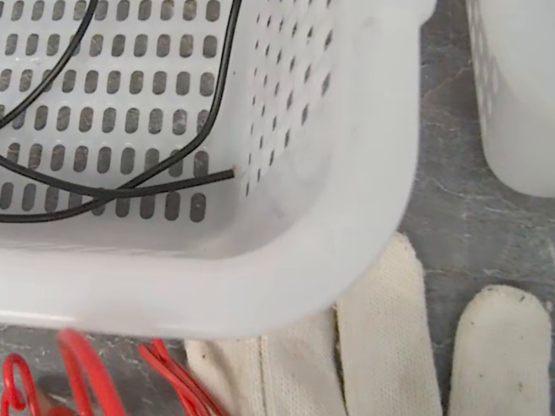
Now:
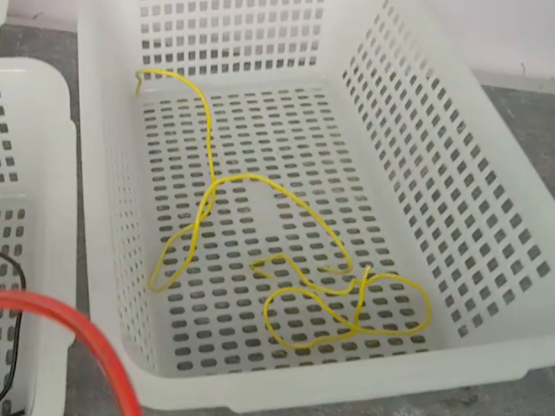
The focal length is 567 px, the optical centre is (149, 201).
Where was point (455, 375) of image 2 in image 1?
out of view
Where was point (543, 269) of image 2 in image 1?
out of view
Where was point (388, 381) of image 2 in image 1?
out of view
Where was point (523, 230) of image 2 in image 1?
out of view
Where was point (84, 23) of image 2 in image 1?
out of view
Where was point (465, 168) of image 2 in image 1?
out of view
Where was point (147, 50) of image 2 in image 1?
out of view
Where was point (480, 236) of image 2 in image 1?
out of view
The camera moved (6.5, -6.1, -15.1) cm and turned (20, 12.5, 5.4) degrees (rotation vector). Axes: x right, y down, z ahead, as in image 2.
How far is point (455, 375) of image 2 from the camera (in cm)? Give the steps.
In image 1: out of view, so can't triangulate
Depth ≈ 26.3 cm
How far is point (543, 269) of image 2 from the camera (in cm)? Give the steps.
In image 1: out of view, so can't triangulate
Depth ≈ 31.5 cm
